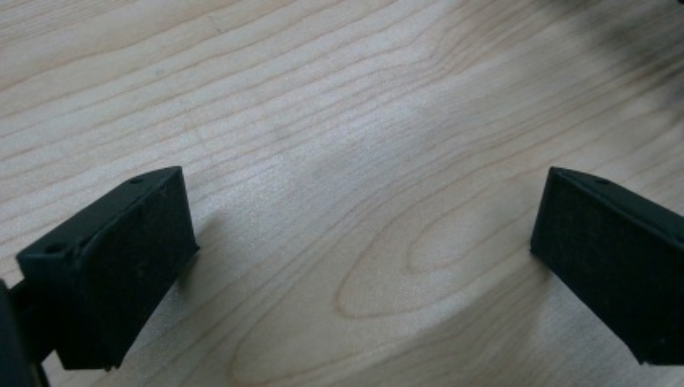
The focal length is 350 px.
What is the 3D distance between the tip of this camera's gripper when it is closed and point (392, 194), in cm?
1.5

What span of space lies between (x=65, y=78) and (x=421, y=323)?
6.18 inches

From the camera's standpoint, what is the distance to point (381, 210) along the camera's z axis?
0.401 feet

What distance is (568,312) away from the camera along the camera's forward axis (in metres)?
0.115

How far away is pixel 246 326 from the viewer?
4.32 inches

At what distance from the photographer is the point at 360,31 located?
0.144m

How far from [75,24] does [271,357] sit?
149 millimetres

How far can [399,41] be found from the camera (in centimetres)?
14.4

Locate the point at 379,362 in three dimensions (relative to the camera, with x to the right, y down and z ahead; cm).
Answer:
(1.2, 5.2, 10.8)

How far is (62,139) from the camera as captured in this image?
124 mm

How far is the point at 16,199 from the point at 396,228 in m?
0.128

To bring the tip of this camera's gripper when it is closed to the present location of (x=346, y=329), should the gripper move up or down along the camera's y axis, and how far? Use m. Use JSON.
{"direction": "down", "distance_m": 0.036}

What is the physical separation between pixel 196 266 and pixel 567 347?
121 millimetres

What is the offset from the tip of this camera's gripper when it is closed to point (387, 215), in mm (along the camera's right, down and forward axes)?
(6, 0, 8)

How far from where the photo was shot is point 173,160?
0.125 metres

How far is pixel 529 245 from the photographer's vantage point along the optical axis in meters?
0.123

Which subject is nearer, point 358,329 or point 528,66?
point 358,329

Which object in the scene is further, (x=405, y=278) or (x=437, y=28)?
(x=437, y=28)

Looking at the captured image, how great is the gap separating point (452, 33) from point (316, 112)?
0.069 metres

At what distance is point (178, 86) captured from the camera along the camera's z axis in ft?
0.435

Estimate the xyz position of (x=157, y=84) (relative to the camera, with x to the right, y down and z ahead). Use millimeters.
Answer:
(-70, -42, 132)

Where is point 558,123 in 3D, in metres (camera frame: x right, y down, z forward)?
(0.085, -0.028, 0.136)

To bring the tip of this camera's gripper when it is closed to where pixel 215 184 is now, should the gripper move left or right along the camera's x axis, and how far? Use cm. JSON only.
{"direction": "left", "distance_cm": 5.4}
